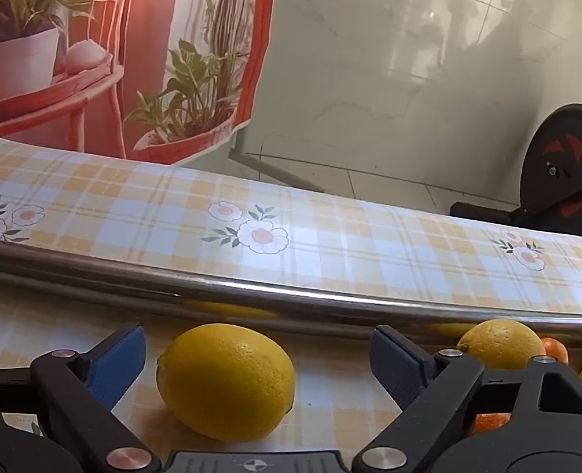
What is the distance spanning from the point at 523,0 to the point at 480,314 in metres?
1.305

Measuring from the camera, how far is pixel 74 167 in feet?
1.126

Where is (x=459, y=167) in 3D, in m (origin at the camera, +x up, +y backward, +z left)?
(0.243, -1.454, -0.605)

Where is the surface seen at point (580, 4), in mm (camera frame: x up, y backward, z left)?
(766, -1062, -1001)

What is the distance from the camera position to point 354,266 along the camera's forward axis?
1.047ft

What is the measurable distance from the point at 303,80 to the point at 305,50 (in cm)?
9.4

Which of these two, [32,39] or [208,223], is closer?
[208,223]

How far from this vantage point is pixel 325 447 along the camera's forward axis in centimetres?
20.1

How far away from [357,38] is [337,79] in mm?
140

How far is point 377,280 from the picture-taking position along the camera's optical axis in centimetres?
31.2

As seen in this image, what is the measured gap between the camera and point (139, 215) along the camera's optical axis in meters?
0.310

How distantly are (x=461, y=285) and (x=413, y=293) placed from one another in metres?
0.051

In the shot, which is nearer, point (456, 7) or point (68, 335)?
point (68, 335)

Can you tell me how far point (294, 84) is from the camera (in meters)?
1.231

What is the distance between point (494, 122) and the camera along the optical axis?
135.1cm

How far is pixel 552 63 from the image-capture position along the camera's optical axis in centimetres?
120.9

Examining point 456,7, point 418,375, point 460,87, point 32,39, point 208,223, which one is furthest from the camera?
point 460,87
